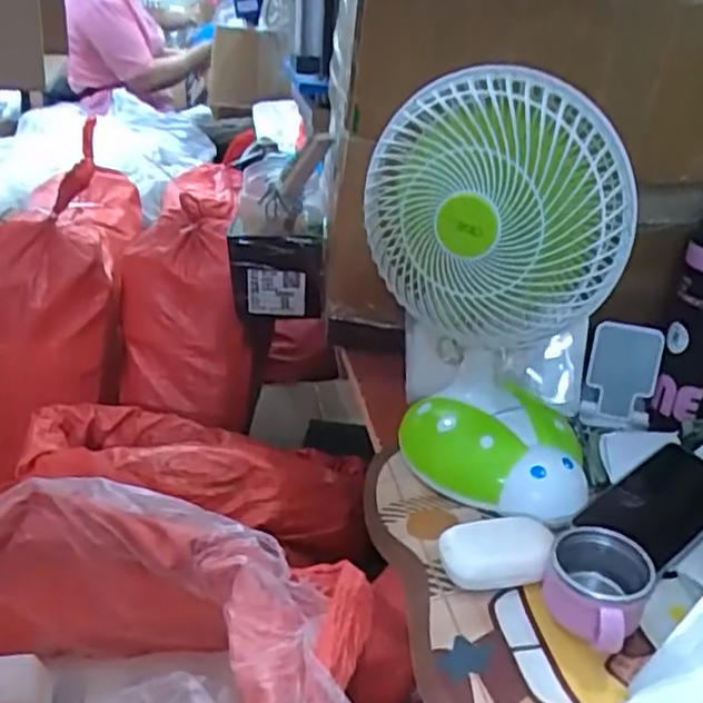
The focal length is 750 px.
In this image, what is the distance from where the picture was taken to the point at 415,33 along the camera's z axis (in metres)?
0.584

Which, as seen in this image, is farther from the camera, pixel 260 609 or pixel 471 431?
pixel 471 431

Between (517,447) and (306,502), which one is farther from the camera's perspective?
(306,502)

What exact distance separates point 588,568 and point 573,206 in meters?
0.262

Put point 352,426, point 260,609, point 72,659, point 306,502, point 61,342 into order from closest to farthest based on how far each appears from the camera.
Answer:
point 260,609 → point 72,659 → point 306,502 → point 61,342 → point 352,426

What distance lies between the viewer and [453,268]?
572 mm

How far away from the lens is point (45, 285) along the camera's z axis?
0.909m

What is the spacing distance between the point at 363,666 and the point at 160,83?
4.790 ft

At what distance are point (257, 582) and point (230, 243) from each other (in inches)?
16.05

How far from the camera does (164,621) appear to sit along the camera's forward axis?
71.4cm

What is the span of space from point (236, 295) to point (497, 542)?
0.492 m

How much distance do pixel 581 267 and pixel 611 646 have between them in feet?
0.836

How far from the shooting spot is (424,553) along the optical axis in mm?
599

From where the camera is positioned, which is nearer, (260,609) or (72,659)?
(260,609)

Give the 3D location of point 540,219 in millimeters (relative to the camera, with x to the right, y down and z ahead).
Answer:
(132, -93, 524)

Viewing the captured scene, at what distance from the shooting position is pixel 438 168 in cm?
54.0

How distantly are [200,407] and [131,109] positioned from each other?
0.826 meters

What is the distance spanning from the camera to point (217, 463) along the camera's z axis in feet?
2.694

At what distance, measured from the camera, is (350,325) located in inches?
33.08

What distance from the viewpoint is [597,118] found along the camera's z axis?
0.522 meters

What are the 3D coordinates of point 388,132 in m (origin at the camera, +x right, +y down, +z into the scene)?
(0.028, -0.167, 0.568)

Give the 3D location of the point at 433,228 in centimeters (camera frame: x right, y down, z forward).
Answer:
(6.1, -9.2, 56.0)

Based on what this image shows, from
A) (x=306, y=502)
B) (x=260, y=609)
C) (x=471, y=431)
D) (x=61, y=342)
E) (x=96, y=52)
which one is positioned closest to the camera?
(x=260, y=609)
